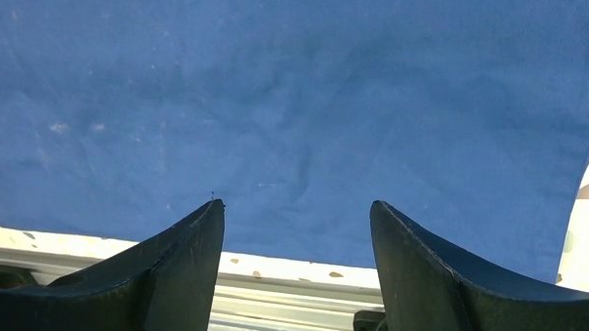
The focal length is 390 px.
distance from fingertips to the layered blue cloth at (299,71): 11.8 centimeters
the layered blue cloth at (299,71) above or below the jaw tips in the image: above
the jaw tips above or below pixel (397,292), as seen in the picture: above
